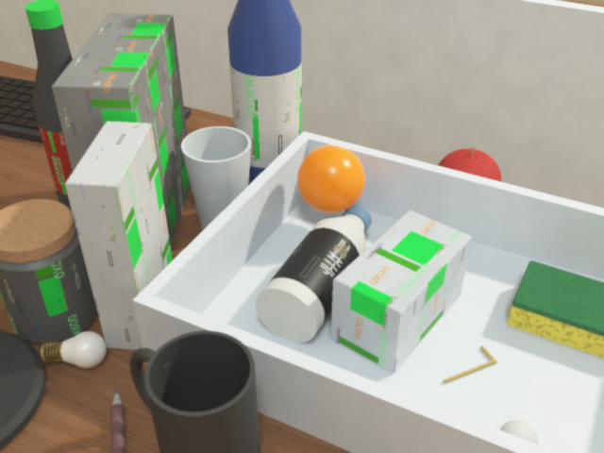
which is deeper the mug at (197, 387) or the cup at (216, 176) the cup
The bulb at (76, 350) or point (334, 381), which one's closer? point (334, 381)
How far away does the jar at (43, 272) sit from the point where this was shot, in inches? around 21.7 inches
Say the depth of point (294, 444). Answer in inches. around 20.6 inches
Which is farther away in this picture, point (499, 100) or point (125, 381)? point (499, 100)
